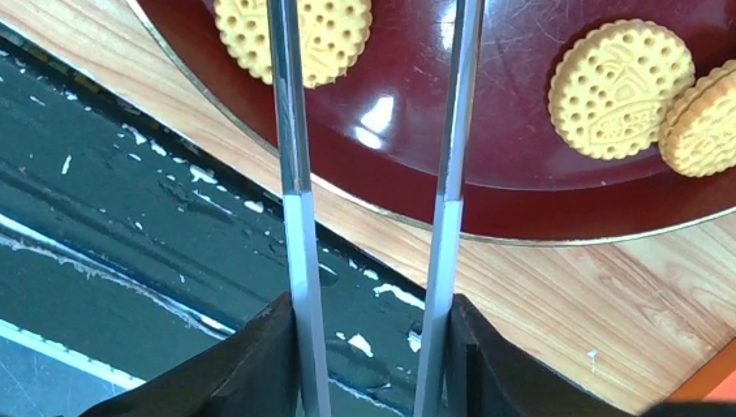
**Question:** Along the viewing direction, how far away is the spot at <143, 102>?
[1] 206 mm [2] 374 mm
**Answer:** 1

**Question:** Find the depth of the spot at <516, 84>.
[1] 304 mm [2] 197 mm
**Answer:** 2

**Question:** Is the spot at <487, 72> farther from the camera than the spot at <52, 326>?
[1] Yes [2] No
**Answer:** 2

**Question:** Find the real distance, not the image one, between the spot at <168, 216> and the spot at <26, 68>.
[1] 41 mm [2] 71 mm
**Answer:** 2

